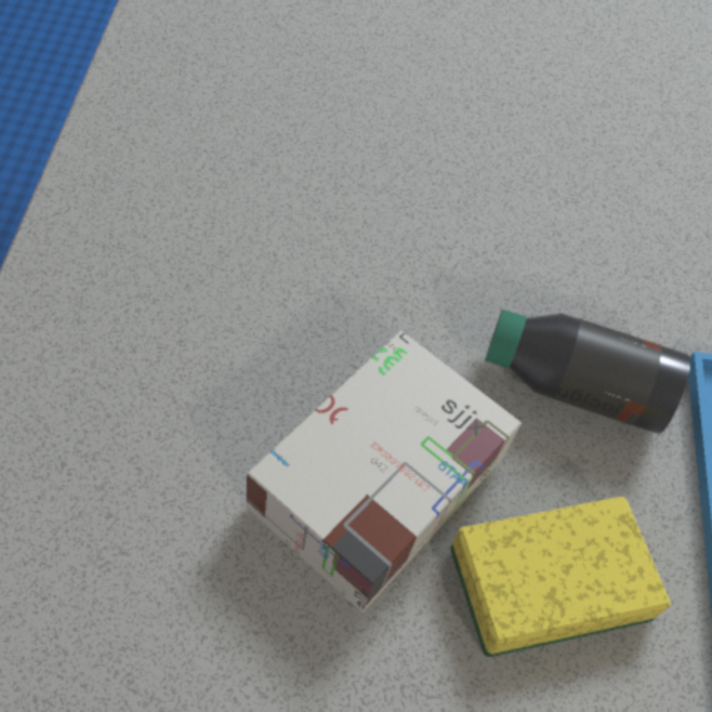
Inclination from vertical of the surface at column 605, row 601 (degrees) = 90
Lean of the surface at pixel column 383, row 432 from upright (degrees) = 90
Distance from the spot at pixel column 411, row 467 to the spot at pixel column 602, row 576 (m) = 0.103
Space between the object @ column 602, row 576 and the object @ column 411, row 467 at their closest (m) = 0.010
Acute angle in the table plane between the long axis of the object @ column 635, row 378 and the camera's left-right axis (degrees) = 18
